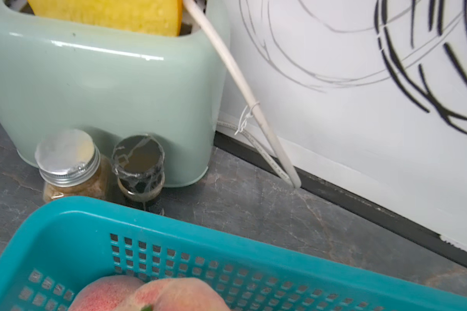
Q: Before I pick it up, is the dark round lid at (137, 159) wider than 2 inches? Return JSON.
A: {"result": false}
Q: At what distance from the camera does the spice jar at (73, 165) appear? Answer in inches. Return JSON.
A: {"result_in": 7.2}
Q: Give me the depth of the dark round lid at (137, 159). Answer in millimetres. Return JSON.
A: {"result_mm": 201}
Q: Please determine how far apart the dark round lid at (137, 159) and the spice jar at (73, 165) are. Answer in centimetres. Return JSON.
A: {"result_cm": 4.6}
